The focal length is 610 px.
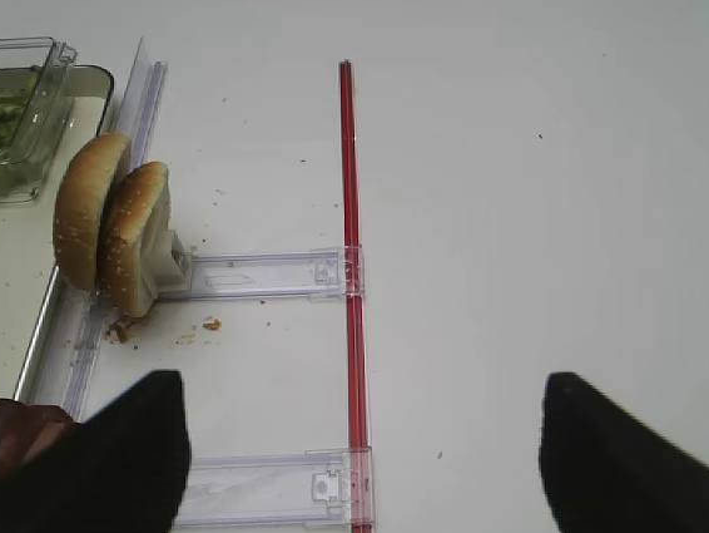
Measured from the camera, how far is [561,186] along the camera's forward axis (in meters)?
0.454

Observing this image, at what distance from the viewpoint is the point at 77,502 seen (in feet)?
0.261

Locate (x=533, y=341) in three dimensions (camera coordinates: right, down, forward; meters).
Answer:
(0.111, 0.047, 0.379)

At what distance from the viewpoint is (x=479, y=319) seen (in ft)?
1.277

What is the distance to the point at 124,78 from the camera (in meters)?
0.534

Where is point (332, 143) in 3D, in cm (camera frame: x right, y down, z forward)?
(-1.7, -9.8, 48.5)

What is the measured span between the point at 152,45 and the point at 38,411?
37.6 cm

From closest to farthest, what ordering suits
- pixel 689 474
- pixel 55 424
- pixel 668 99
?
pixel 689 474 < pixel 55 424 < pixel 668 99

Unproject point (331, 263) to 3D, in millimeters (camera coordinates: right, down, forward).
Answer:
(-16, -2, 415)

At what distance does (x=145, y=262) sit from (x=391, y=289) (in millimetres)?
153

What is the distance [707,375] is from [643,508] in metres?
0.333

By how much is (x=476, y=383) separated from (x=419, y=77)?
0.289 m

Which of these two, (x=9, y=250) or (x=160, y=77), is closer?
(x=9, y=250)

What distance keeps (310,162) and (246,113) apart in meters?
0.080

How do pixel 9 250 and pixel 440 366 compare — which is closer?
pixel 440 366

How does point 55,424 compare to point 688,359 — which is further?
point 688,359

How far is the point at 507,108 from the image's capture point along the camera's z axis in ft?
1.657

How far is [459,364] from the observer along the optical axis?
371 millimetres

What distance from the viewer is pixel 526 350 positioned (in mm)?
376

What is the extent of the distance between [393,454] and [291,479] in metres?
0.057

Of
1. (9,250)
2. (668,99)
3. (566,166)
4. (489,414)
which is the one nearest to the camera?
(489,414)

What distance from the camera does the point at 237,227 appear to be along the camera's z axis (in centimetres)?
43.6

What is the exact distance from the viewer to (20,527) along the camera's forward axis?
0.070 meters
